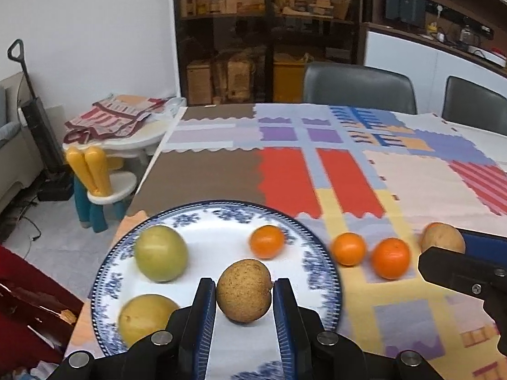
In which direction, leftward or rightward from the camera, would a sideways sweep of the yellow fruit seen at (145, 318) bring it into contact with the speckled brown fruit seen at (244, 289)?
rightward
If the picture were mirrored horizontally, on which side of the speckled brown fruit seen at (244, 289) would the green fruit seen at (160, 253) show up, left or right?
right
